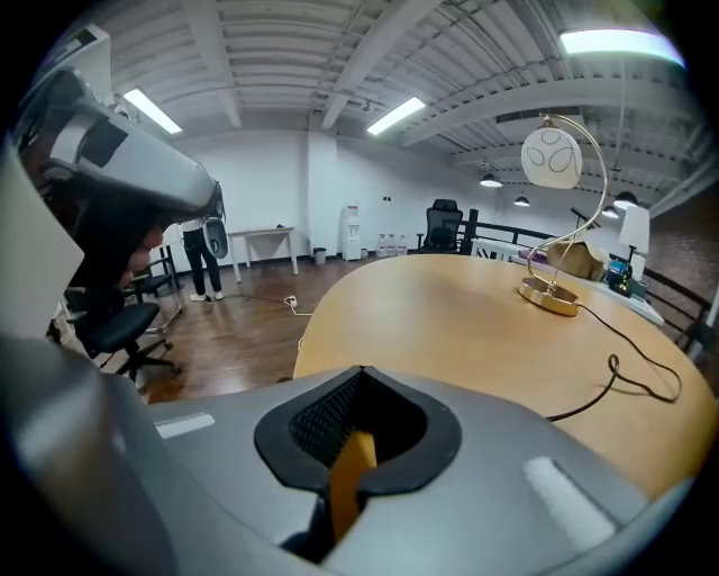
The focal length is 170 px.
**Question:** Checking: how far is the spot at x=288, y=198 from my camera right now in centimetres? A rough figure will do. Say it as you would aloud.
**Answer:** Two hundred ninety-three centimetres

**Question:** In this image, which is closer: the spot at x=506, y=285 or the spot at x=324, y=261?
**Answer:** The spot at x=506, y=285

**Question:** Could you check if the spot at x=467, y=169 is closer to the camera than 200 centimetres? (Y/N)
**Answer:** N

**Question:** So how far away from us is the spot at x=342, y=210 in this picture in centimetres? A rough figure will do. Say it as you would aloud.
**Answer:** Three hundred forty-one centimetres

**Question:** Say how far the spot at x=238, y=297 is from the spot at x=506, y=285. Answer in centimetres. A rough figure will do. Say it as you would aloud.
**Answer:** Two hundred thirty-nine centimetres

**Question:** What's the depth of the spot at x=455, y=143 in this frame in centimetres? A rough figure will do. Say it as you would aloud.
**Answer:** Three hundred fourteen centimetres

**Question:** Where along the depth axis is the spot at x=238, y=297, counting from the camera in centimetres? A rough figure will do. Say it as you would aloud.
**Answer:** One hundred eighty-two centimetres

**Question:** How far is the spot at x=324, y=261 from the spot at x=455, y=143 in centimetres? A rough figure will do. Say it as you would aloud.
**Answer:** Four hundred twenty-eight centimetres

